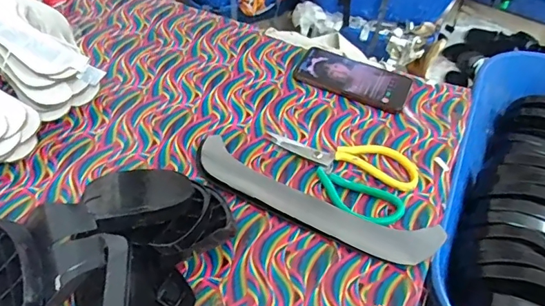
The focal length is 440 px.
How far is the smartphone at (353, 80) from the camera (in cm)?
63.5
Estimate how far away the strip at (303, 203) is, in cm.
49.5
